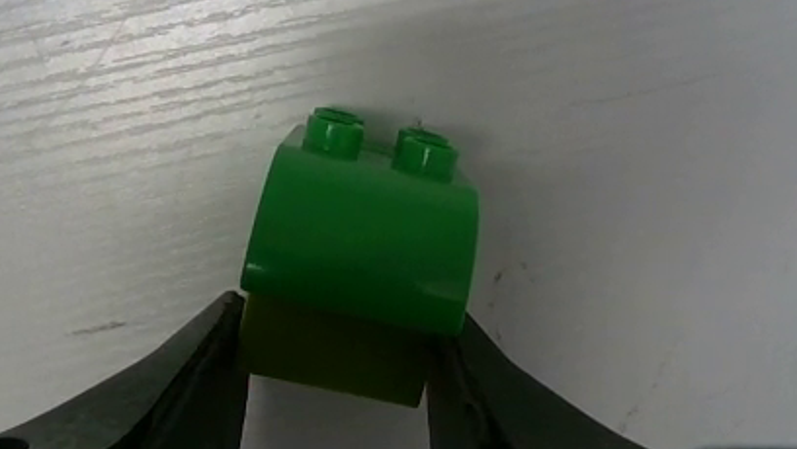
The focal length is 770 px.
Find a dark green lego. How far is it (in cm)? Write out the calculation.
Location: (360, 256)
Endpoints: (252, 232), (471, 276)
Size in pixels = √((471 - 252)² + (276 - 232)²) = 223 px
Real size ≈ 3.2 cm
Depth = focal length × real size / size in pixels = 770 × 3.2 / 223 = 11.0 cm
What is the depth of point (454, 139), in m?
0.15
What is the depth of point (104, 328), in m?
0.16
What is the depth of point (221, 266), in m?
0.16
